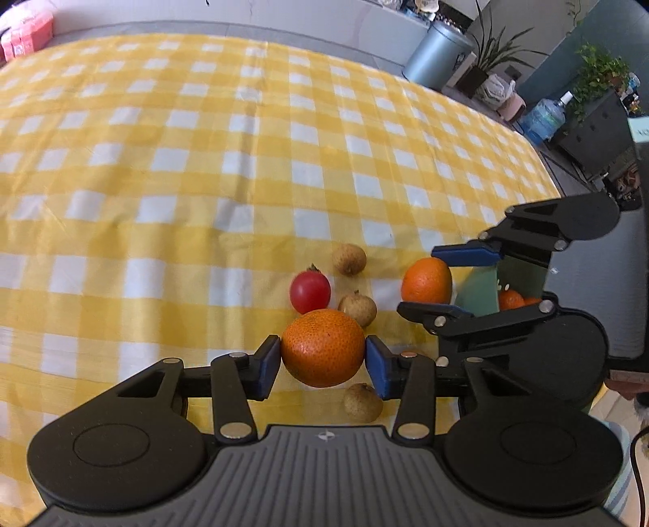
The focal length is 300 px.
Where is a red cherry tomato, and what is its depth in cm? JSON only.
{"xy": [309, 292], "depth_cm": 19.8}
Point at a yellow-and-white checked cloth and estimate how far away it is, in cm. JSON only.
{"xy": [170, 170], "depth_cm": 21.7}
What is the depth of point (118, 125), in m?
0.214
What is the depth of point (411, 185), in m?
0.315
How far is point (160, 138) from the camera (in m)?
0.226
